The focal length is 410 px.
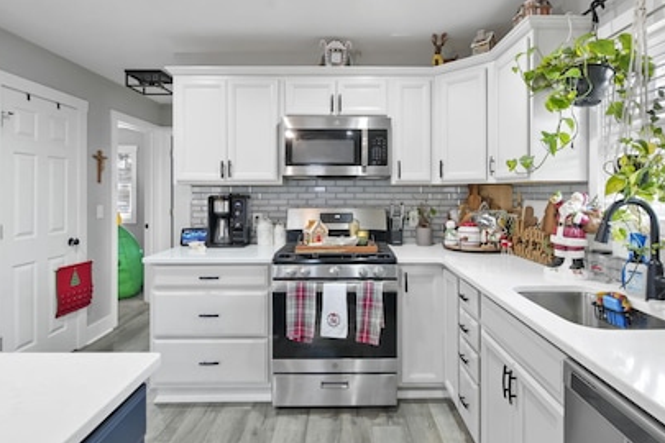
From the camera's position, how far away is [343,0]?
2.36 metres

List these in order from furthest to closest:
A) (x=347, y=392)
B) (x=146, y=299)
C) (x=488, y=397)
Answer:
(x=146, y=299), (x=347, y=392), (x=488, y=397)

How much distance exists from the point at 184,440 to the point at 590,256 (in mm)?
2365

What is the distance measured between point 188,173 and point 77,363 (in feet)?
7.00

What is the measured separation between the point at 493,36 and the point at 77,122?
11.2ft

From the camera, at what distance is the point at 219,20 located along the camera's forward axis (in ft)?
8.79

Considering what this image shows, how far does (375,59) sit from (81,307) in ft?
10.7

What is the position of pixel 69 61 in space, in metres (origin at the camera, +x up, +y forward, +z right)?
(1.38, 3.51, -2.22)

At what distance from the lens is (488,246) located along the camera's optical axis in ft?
8.89

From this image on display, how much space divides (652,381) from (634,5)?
1603mm

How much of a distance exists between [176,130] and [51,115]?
3.75 ft

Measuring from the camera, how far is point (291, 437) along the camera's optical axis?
2.39 meters

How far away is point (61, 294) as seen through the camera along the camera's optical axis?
3.48 meters

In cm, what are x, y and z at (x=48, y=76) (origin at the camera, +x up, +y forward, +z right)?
(117, 329, -223)

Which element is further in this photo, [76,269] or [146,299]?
[146,299]

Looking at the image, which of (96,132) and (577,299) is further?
(96,132)

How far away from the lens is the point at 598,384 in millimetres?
1065

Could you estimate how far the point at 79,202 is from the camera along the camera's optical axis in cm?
366

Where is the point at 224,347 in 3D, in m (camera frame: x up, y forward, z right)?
(-0.78, 2.73, -0.68)

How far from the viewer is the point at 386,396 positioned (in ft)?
8.56

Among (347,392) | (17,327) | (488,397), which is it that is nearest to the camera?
(488,397)

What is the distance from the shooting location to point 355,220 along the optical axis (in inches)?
126

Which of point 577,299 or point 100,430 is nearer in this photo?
point 100,430
